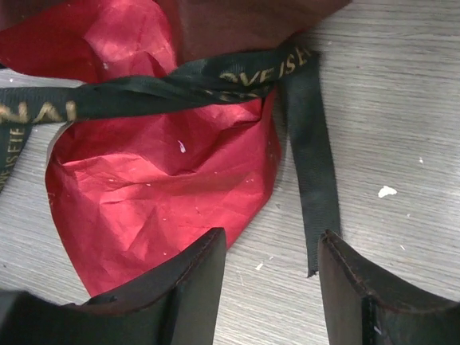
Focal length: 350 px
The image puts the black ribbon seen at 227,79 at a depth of 15.5 cm.
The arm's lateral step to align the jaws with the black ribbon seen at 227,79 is 1.9 cm to the left.
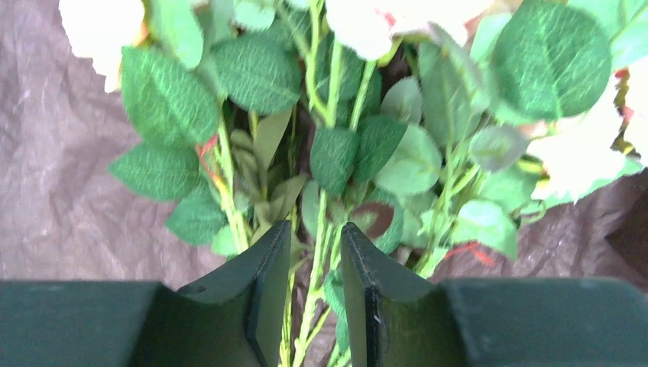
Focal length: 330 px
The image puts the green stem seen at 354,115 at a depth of 14.4 cm.
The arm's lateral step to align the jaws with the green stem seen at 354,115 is 1.8 cm to the right.
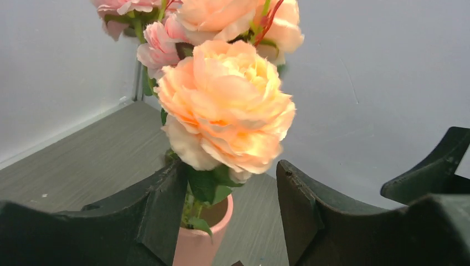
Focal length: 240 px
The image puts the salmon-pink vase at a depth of 23.2 cm.
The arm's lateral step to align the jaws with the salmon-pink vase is 3.5 cm to the left.
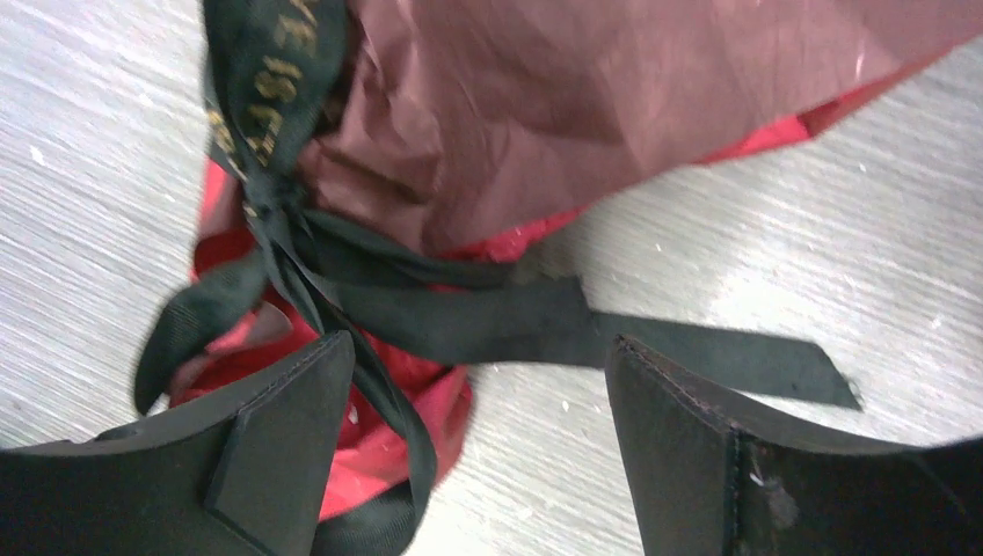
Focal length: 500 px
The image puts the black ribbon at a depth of 15.1 cm.
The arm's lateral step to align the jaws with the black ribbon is 3.9 cm to the left.
